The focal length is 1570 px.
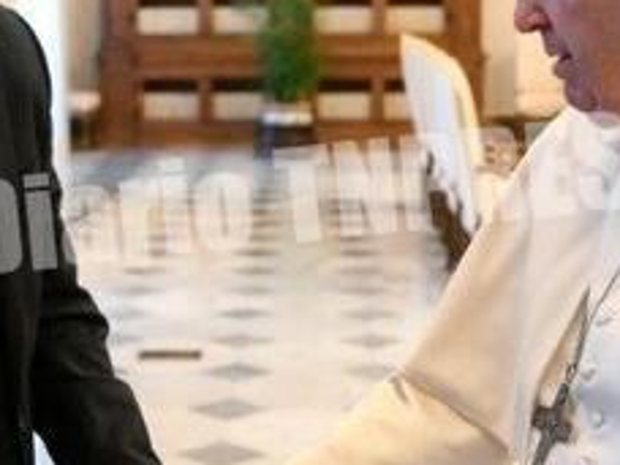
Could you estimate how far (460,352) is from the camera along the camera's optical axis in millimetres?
2055

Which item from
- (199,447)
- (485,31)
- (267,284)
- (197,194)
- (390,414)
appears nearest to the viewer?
(390,414)

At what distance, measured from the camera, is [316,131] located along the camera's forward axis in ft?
44.1

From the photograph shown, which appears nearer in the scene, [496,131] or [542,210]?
[542,210]

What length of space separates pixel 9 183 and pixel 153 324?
550 centimetres

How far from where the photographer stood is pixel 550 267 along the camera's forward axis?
1.92 metres

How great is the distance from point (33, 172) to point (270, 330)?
5344 millimetres

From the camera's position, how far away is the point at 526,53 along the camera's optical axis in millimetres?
12042

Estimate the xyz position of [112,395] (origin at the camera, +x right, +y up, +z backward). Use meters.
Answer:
(-0.28, -0.23, -2.23)

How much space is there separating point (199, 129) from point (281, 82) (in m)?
1.12

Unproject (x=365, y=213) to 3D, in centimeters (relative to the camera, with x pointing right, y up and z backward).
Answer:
(39, 13, -1087)

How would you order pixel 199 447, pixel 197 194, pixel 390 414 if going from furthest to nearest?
1. pixel 197 194
2. pixel 199 447
3. pixel 390 414

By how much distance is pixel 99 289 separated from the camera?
8.20 m

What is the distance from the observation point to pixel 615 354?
174 cm

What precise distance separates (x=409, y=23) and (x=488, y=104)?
1010 millimetres

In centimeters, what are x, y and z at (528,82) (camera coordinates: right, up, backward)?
(165, 113, -1181)

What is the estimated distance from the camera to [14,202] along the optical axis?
1902 millimetres

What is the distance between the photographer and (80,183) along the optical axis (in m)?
11.6

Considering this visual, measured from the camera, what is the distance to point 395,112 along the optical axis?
13664 millimetres

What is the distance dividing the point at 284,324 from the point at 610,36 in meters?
5.80

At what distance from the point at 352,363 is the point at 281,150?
257 inches

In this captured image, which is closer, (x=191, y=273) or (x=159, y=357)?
(x=159, y=357)

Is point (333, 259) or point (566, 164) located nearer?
point (566, 164)
